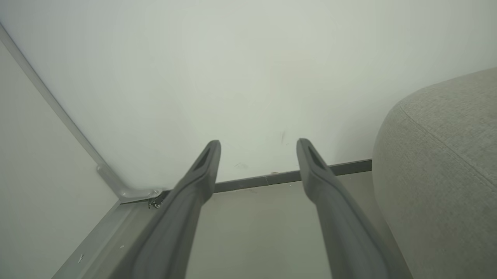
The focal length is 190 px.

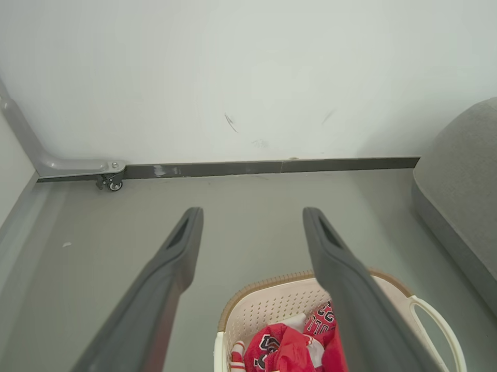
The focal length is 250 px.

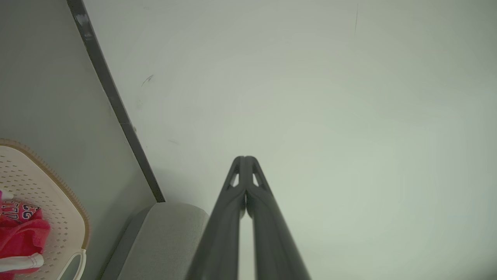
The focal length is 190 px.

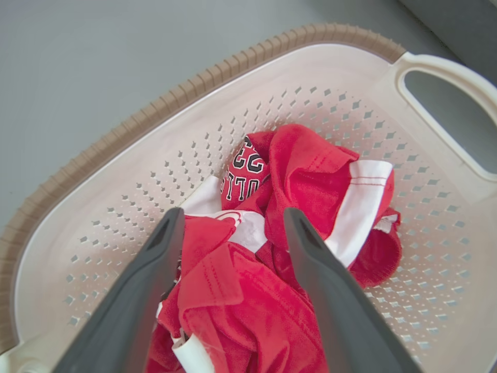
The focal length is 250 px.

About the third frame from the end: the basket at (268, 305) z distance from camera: 40.3 cm
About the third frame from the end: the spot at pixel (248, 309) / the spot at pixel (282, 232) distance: 28.0 cm
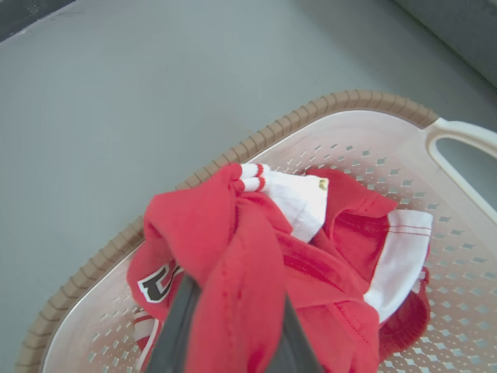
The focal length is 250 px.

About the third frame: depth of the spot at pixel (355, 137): 52.1 cm
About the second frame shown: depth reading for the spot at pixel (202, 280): 53.3 cm
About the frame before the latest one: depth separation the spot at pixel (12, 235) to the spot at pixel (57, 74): 20.0 cm
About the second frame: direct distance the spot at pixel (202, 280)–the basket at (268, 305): 18.4 cm
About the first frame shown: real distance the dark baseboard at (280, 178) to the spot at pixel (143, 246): 69.7 cm
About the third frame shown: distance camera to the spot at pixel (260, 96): 47.2 cm
